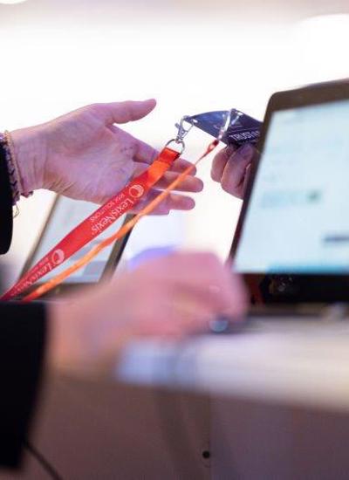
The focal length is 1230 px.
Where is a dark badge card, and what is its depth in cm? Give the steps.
Pixel: (235, 128)
Edge pixels: (187, 117), (260, 133)
Span in pixels = √((260 - 187)² + (133 - 117)²) = 75 px
Actual span ≈ 7.5 cm
Depth = focal length · actual span / span in pixels = 1230 · 7.5 / 75 = 123.0 cm
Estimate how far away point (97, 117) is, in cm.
132.7
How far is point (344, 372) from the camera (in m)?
0.818
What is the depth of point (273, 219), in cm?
112.9
